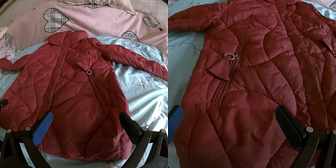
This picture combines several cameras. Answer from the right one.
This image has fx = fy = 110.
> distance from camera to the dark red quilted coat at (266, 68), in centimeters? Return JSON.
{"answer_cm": 22.1}
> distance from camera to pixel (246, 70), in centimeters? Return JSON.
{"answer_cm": 21.6}
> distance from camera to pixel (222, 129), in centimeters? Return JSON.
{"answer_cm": 14.1}
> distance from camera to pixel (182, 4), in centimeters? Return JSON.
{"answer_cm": 34.0}
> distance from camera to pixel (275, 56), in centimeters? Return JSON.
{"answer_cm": 24.0}
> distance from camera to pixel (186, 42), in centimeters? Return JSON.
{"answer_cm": 27.5}
